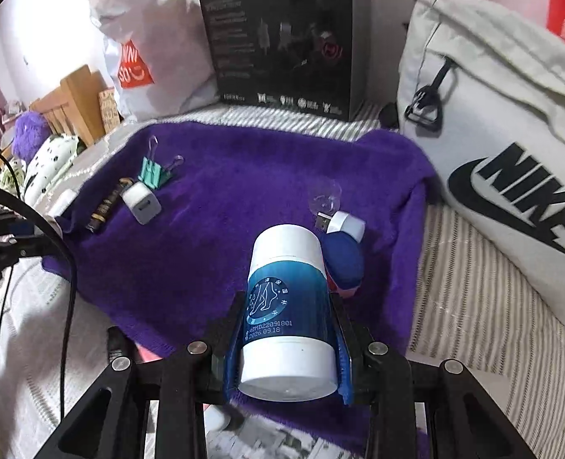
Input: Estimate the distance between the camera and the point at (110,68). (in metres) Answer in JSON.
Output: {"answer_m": 0.316}
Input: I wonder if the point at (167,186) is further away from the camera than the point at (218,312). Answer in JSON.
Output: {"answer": true}
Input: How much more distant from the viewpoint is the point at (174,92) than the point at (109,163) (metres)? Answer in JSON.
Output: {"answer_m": 0.080}
